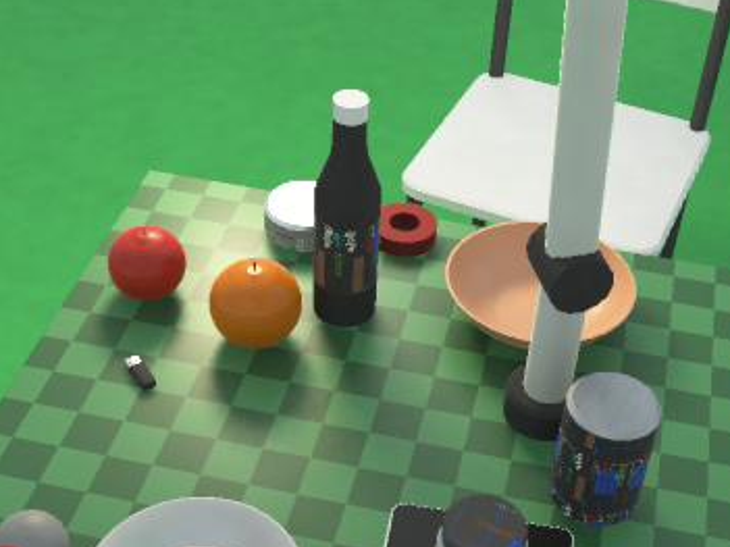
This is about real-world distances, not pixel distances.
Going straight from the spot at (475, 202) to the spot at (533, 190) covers 0.11 m.
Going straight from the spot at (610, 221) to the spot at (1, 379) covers 1.15 m.
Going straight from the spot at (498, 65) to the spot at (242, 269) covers 1.29 m.
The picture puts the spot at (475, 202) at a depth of 2.02 m.
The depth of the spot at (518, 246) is 1.24 m.
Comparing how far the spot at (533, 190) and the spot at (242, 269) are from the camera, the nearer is the spot at (242, 269).
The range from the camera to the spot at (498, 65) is 2.30 m.
